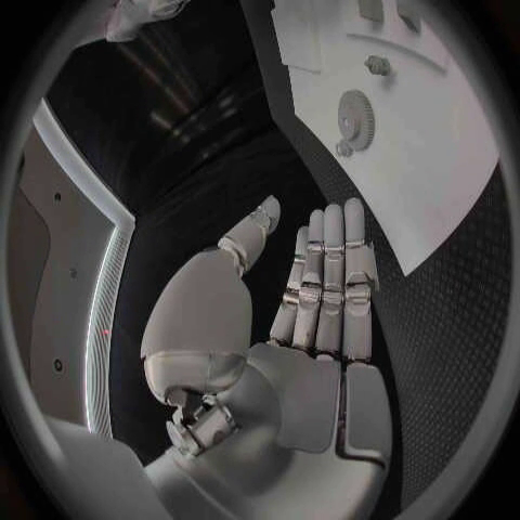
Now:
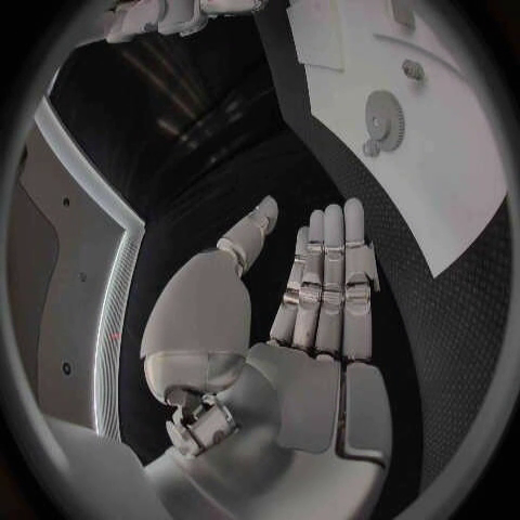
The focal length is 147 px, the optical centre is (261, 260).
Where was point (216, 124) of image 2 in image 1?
[207, 120]
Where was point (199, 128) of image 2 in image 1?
[192, 123]
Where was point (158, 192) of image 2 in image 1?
[150, 187]
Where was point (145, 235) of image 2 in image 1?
[135, 230]
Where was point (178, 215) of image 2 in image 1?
[168, 210]
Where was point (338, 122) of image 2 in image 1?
[317, 123]
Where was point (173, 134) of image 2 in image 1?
[166, 128]
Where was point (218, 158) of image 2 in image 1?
[210, 154]
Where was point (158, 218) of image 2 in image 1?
[149, 213]
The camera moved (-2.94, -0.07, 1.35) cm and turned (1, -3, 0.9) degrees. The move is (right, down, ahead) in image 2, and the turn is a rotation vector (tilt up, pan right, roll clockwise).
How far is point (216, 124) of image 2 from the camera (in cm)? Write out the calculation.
Match in image 1: (207, 120)
Lens distortion: too large to triangulate
Depth ≈ 90.6 cm
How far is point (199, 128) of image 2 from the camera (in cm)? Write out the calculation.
Match in image 1: (192, 123)
Lens distortion: too large to triangulate
Depth ≈ 89.8 cm
